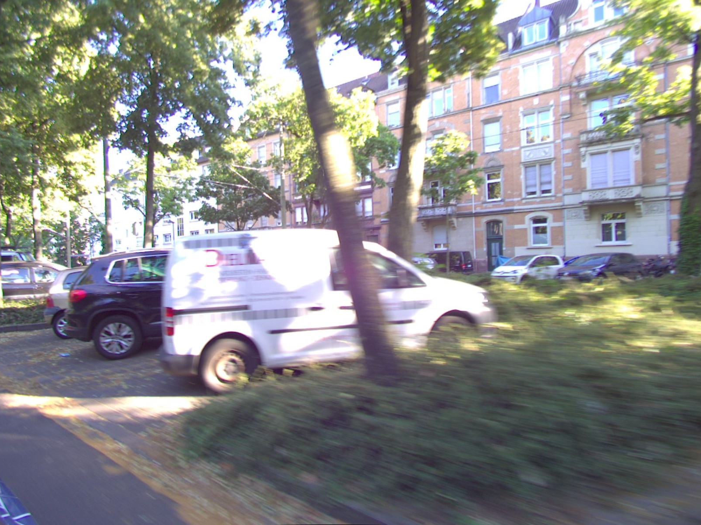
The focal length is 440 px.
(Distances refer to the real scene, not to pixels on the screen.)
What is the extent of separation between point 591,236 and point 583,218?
4.43 feet

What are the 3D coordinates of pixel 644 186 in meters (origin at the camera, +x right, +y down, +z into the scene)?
(18.80, -4.76, 28.87)

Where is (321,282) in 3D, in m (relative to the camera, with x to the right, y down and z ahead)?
(-0.34, 0.22, 4.95)

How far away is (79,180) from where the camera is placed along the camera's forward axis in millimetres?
26609

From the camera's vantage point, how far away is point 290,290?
4.85 m

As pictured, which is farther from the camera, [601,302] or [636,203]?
[636,203]

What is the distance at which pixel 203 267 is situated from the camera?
4.69 m

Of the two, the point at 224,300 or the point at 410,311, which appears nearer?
the point at 224,300

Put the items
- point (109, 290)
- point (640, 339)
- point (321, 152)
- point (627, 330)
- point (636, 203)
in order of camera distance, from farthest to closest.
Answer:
point (636, 203)
point (109, 290)
point (627, 330)
point (640, 339)
point (321, 152)

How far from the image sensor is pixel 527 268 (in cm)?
935

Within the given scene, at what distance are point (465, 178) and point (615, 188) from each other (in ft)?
47.0

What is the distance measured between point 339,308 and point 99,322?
3.99m

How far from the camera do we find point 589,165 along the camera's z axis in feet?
98.3

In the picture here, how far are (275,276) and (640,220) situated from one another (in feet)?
103

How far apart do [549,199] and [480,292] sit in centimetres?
3008

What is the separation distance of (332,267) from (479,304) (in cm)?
193

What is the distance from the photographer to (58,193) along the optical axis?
34.4m

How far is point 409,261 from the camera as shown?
5.41 m

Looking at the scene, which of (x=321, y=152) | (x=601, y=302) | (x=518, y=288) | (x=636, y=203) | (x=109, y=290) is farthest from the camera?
(x=636, y=203)

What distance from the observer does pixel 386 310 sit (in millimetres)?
5107

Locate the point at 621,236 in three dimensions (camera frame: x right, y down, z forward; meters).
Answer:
(18.20, -1.74, 30.24)

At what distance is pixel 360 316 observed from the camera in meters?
4.99

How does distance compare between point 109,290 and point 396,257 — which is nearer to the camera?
point 396,257
